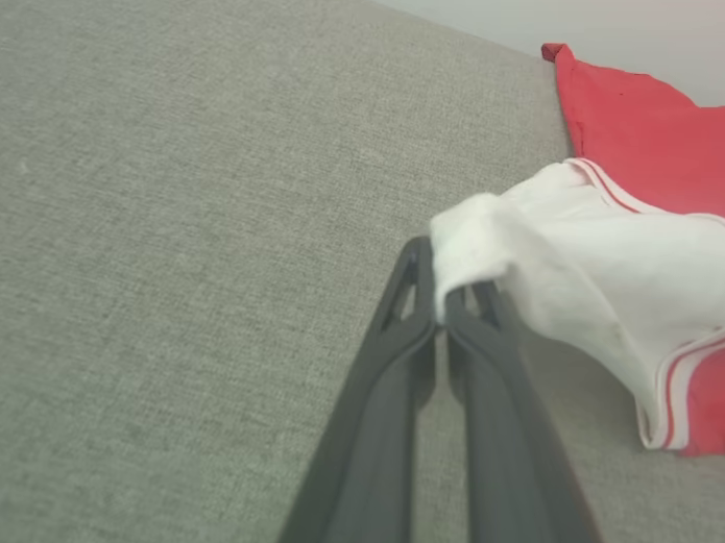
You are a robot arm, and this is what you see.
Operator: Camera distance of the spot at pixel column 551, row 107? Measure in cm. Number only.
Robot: 28.9
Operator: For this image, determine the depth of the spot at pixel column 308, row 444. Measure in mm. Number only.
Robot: 152
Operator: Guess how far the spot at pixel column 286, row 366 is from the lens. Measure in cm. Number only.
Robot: 16.4
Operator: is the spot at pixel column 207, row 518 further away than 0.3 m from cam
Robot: No.
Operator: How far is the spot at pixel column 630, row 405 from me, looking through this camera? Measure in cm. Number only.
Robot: 16.7
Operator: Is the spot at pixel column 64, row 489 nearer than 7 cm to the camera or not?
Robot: No.
